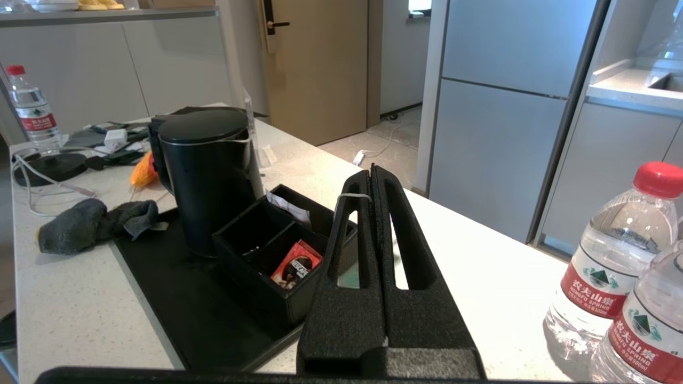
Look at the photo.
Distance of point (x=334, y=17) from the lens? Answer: About 8.5 feet.
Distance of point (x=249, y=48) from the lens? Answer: About 7.7 feet.
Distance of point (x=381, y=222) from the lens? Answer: About 0.3 feet.
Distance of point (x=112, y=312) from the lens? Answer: About 1.4 feet.
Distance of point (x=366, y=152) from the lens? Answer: About 8.3 feet.
